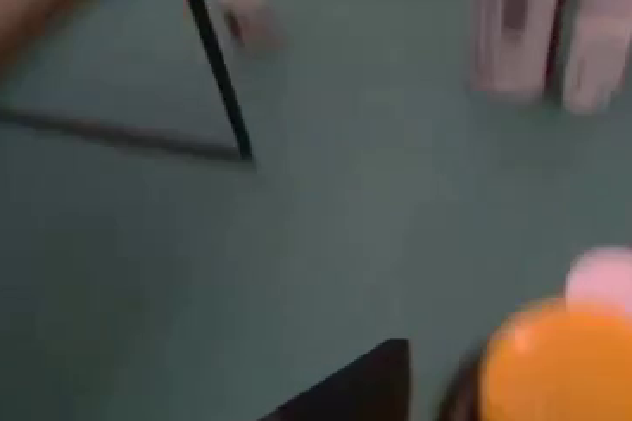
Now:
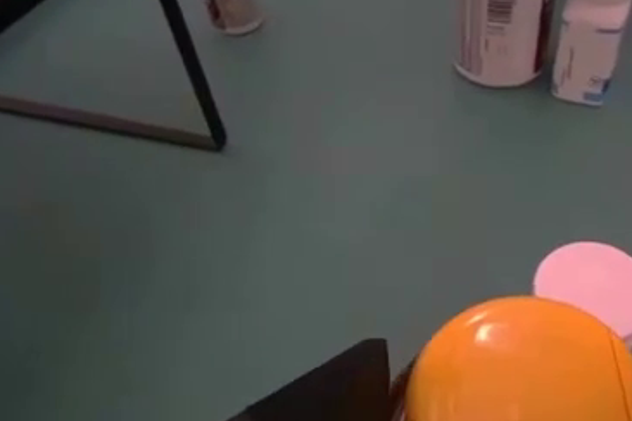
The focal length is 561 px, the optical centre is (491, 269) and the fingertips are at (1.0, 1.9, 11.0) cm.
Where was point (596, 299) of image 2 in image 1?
[622, 302]
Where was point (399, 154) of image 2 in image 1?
[421, 165]
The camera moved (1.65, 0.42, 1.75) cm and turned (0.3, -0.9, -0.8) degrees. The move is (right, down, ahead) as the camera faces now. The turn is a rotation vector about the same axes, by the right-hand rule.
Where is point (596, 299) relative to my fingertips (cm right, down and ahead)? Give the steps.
Match in image 1: (622, 302)
Lens distortion: small
With the camera's turn undone = (622, 302) rotated by (-0.3, 0.9, 0.8) degrees = (631, 307)
Parallax in x = 631 - 596 = 35 px
Pixels from centre = 631 - 491 = 140 px
Depth = (focal length * move right - pixels from centre * move ahead) / parallax = (561 * 1.65 - 140 * 1.75) / 35 = (925.65 - 245) / 35 = 680.65 / 35 = 19.4 cm
Right of the camera = (x - centre x) * depth / focal length = (596 - 491) * 19.4 / 561 = 3.6 cm
Down from the camera = (y - centre y) * depth / focal length = (299 - 269) * 19.4 / 561 = 1.0 cm
Offset = (right, down, depth) - fingertips = (3.6, 1.0, 19.4) - (1.0, 1.9, 11.0) = (2.6, -0.9, 8.4) cm
Between the fingers? no
